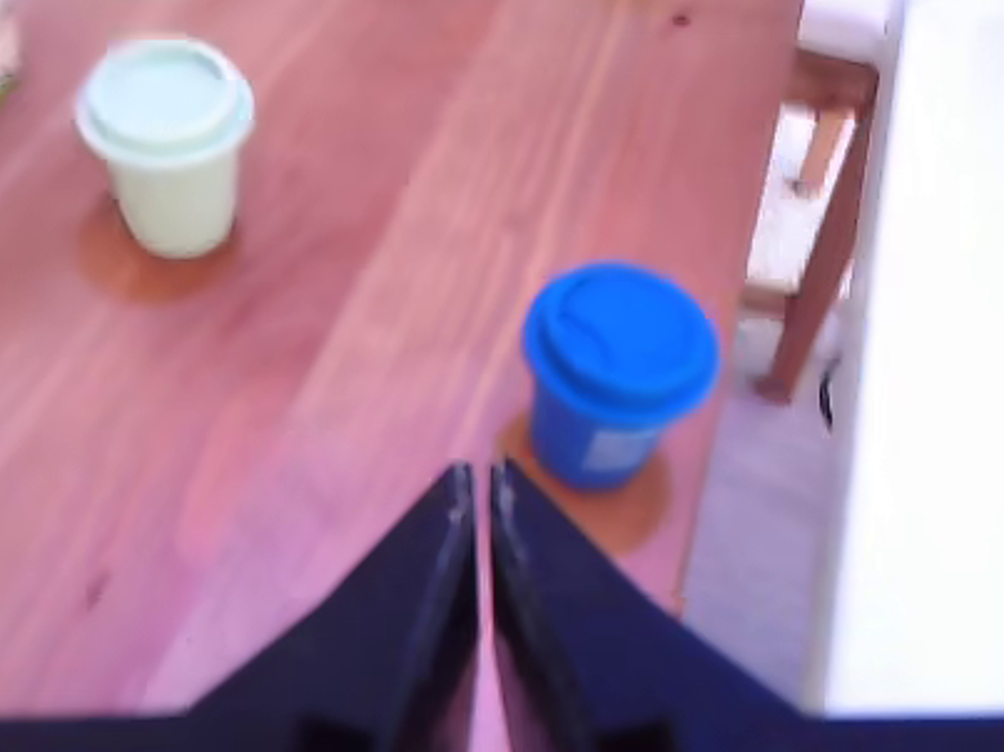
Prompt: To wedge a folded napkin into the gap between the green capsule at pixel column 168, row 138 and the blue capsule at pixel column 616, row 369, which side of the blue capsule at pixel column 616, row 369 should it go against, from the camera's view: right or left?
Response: Left.

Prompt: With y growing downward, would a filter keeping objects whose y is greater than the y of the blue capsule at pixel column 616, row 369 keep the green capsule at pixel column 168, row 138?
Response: No.

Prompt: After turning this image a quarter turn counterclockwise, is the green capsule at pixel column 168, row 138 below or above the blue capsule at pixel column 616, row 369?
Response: Below.

